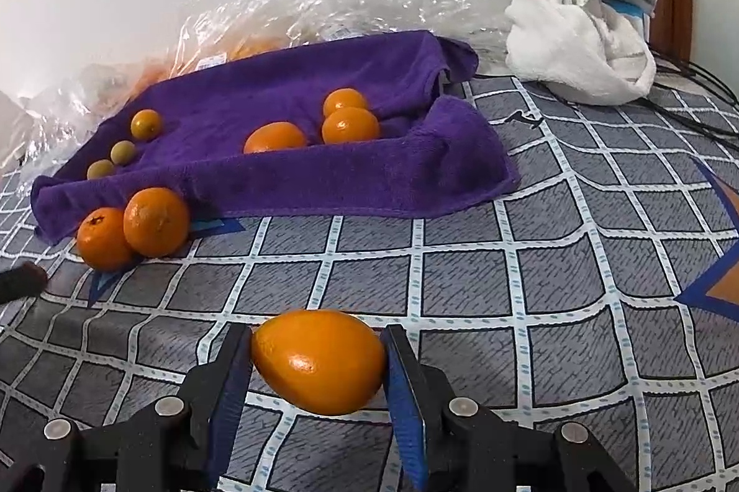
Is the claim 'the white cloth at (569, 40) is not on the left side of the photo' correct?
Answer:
Yes
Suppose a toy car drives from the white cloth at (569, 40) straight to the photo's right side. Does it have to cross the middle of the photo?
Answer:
No
